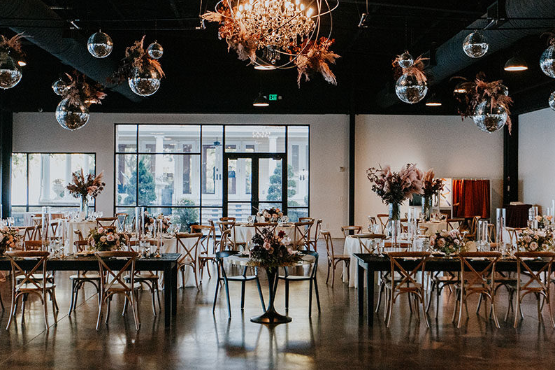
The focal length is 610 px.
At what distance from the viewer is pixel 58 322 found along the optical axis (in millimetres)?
7215

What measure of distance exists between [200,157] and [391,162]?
5.68 m

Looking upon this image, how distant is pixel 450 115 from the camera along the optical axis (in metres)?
18.2

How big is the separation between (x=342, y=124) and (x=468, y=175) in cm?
412

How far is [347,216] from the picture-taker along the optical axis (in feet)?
58.8

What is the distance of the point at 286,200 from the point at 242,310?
10.0m

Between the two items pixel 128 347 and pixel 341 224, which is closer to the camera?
pixel 128 347

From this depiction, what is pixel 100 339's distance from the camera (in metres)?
6.43

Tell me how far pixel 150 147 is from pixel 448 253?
12.1m

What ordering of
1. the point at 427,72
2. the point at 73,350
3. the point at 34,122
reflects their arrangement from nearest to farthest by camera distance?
the point at 73,350 → the point at 427,72 → the point at 34,122

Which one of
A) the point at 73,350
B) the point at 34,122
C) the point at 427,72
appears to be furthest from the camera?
the point at 34,122

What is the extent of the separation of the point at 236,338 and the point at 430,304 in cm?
293

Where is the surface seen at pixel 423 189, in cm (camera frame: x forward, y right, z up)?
(1141, 272, -9)

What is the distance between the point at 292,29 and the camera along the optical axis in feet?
16.6

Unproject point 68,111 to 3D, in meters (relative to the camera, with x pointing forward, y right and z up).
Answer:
(8.18, -2.84, 1.00)

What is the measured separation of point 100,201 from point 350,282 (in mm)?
10026

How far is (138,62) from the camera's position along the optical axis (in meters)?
7.18

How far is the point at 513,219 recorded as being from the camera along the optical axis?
16946mm

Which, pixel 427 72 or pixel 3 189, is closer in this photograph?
pixel 427 72

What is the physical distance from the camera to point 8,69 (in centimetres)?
663

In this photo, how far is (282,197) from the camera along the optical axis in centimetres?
1786

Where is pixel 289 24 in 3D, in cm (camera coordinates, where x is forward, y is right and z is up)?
(501, 10, 133)
